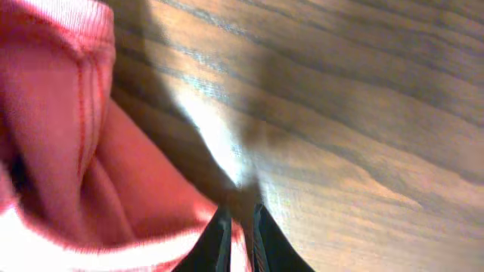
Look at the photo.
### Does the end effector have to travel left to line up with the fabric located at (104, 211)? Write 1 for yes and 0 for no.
1

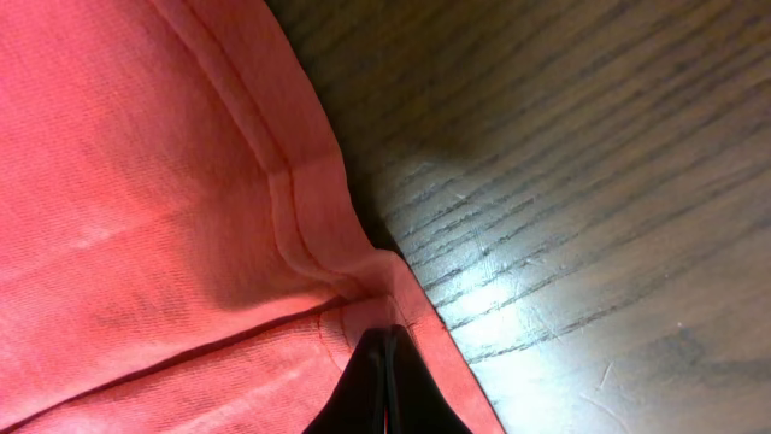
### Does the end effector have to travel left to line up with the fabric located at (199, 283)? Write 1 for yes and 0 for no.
1

